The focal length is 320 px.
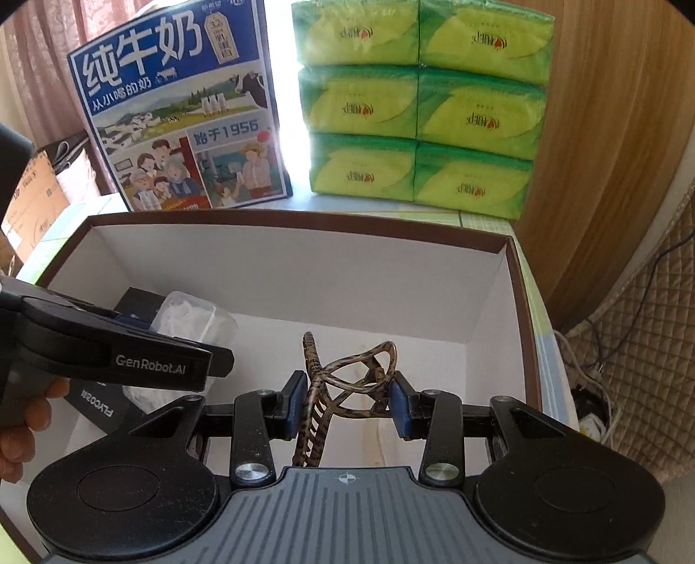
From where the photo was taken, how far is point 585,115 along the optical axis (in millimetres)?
336

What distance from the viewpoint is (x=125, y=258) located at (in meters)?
0.252

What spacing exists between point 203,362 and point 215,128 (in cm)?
29.6

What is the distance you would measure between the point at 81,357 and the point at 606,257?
84.2 cm

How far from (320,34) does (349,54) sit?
0.131 feet

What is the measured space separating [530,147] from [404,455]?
32.0 cm

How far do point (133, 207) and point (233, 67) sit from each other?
22.6 centimetres

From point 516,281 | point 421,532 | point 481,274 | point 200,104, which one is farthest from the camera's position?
point 200,104

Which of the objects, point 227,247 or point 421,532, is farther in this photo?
point 227,247

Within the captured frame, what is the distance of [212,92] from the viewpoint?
0.275 m

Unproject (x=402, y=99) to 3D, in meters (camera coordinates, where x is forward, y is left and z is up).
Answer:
(0.288, -0.058, 0.208)

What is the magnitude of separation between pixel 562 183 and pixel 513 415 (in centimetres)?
53.8

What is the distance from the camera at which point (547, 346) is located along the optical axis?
25.3 centimetres

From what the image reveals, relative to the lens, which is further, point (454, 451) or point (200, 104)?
point (200, 104)

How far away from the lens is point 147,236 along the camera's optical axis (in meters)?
0.228

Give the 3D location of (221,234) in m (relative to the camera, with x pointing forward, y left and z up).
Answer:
(0.214, 0.087, 0.046)

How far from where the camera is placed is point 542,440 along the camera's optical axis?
0.061m

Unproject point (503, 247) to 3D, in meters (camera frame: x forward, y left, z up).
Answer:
(0.173, -0.092, 0.031)

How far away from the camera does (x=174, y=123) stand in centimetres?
29.0

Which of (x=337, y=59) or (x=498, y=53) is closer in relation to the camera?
(x=498, y=53)

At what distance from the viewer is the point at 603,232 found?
511 mm

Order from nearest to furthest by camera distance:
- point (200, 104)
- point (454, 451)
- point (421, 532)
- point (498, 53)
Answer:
point (421, 532)
point (454, 451)
point (498, 53)
point (200, 104)

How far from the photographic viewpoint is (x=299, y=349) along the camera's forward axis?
0.266 m
